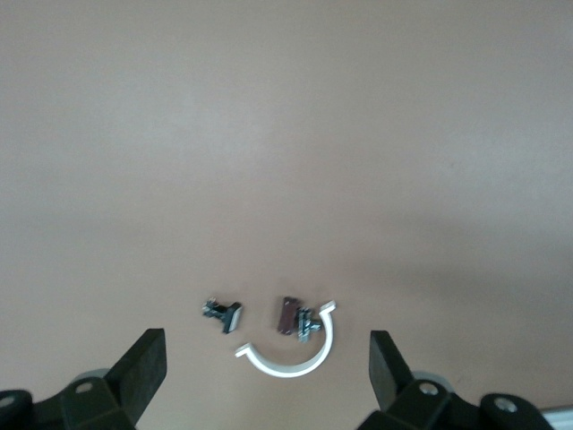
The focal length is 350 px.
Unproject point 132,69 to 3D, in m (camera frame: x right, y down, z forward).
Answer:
(-0.266, -0.253, 0.582)

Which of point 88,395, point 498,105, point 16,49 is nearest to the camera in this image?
point 88,395

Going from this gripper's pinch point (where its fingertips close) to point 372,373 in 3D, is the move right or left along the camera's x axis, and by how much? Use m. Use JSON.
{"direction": "right", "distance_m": 0.046}

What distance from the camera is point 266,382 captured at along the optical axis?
0.65 m

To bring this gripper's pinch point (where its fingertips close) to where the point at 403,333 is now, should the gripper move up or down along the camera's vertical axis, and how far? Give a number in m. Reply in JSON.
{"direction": "down", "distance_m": 0.142}

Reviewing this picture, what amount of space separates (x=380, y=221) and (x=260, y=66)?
1.068 feet

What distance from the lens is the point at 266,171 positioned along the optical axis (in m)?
0.59

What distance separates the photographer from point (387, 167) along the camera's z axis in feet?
1.89

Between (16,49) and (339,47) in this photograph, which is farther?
(16,49)

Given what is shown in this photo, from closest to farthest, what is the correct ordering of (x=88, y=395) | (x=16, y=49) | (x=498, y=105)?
(x=88, y=395) → (x=498, y=105) → (x=16, y=49)

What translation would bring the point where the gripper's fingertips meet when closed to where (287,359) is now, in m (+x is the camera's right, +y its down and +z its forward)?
(0.008, 0.197, 0.474)

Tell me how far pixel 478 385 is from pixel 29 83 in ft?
3.14

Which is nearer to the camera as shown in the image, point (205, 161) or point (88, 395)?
point (88, 395)

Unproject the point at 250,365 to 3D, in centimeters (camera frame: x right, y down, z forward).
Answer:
(-7.3, 27.5, 64.6)

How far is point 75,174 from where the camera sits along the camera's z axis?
2.022 feet

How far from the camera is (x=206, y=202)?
23.89 inches

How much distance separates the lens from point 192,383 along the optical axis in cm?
66.0

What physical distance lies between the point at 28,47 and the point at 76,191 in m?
0.25

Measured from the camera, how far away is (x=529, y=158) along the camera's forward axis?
1.824ft

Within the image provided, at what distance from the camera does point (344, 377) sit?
0.64 m

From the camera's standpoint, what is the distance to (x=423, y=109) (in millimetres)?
558

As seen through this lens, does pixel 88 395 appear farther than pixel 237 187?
No

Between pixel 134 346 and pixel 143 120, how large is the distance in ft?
1.78

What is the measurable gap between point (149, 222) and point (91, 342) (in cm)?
26.9

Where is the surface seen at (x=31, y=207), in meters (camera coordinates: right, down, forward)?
(-0.473, -0.021, 0.631)

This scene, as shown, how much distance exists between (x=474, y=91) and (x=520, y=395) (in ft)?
1.76

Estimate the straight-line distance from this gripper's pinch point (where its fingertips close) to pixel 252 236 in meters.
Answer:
0.45
